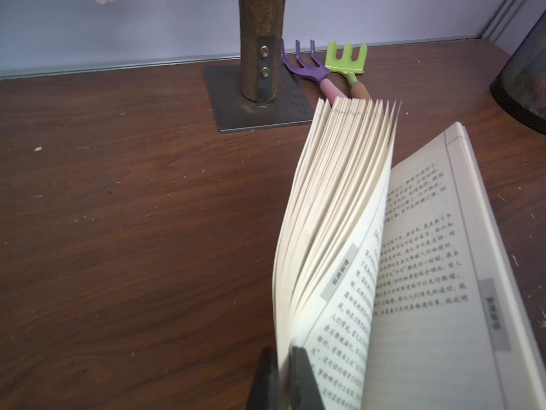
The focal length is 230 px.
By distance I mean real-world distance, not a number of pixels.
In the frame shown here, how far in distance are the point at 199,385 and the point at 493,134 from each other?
51.5cm

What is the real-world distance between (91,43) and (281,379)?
493mm

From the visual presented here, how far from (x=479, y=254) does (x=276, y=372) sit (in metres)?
0.098

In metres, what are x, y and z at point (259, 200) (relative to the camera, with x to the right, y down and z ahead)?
(-0.014, -0.004, 0.256)

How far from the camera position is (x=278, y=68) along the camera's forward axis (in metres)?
0.318

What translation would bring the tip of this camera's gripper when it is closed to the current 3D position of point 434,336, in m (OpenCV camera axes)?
(0.069, 0.002, 0.006)

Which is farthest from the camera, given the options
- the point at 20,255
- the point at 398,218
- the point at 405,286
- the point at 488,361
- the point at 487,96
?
the point at 487,96

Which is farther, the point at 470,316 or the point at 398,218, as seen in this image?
the point at 398,218

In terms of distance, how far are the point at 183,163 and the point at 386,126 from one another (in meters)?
0.221

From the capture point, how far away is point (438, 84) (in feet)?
1.399

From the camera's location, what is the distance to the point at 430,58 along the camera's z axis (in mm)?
479

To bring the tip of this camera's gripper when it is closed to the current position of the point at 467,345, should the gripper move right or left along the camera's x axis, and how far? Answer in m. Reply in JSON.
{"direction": "right", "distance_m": 0.072}

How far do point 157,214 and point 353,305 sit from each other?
0.208 metres

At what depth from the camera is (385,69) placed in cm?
43.2

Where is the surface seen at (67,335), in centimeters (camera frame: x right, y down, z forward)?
(-15.8, 9.4, 18.2)

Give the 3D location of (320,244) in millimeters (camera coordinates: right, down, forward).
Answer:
(23, 18, 111)

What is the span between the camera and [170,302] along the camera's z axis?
0.197m

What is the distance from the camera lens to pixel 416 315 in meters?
0.113

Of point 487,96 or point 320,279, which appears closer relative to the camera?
point 320,279

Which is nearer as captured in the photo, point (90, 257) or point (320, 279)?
point (320, 279)

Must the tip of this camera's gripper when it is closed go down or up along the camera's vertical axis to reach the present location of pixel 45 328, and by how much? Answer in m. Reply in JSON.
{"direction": "down", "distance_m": 0.035}

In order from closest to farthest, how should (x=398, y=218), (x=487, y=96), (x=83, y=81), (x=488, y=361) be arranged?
(x=488, y=361), (x=398, y=218), (x=83, y=81), (x=487, y=96)

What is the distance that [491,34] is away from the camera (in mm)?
587

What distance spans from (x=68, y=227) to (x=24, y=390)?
12.1 cm

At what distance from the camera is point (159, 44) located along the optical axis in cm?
39.4

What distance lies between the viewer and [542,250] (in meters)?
0.248

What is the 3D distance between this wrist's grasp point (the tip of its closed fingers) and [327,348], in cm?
1.7
